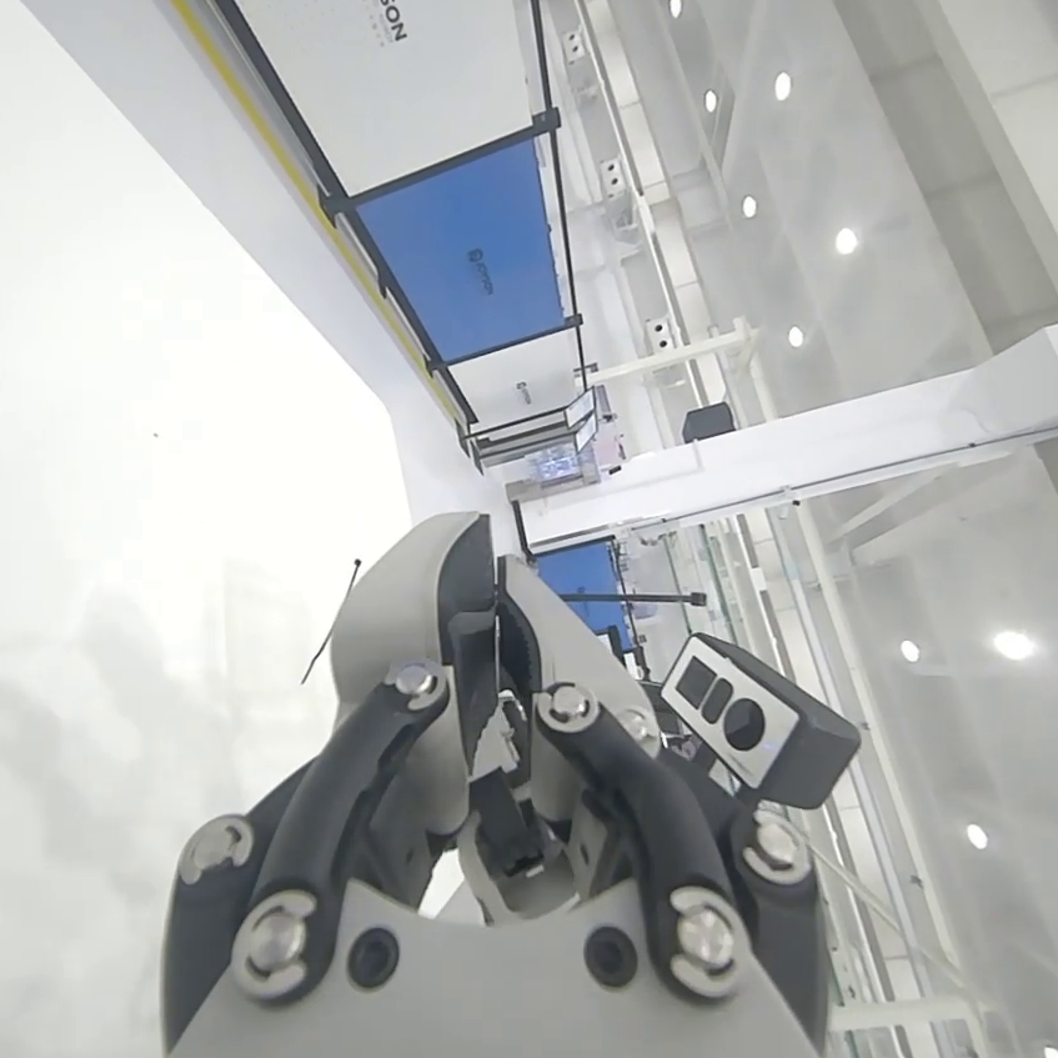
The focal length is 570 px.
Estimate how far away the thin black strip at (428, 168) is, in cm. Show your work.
Real size ≈ 98.6 cm
Opposite edges: (325, 210), (560, 116)
Apparent size = √((560 - 325)² + (210 - 116)²) = 253 px
Distance from the camera = focal length × real size / apparent size = 570 × 98.6 / 253 = 222.1 cm
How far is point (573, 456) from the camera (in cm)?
413.7
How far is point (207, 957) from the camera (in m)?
0.064
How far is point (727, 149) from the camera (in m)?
4.463
